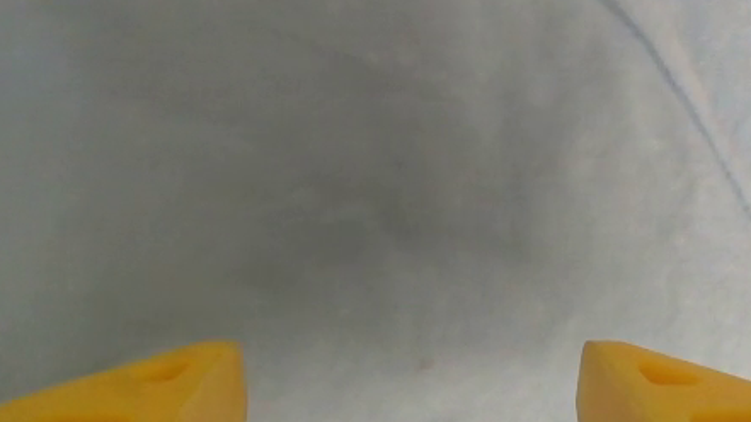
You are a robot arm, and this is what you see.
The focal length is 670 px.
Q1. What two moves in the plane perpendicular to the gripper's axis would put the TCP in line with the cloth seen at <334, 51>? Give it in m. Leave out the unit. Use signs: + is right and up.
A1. [-0.014, 0.032]

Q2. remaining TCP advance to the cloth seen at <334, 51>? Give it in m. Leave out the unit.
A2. 0.047

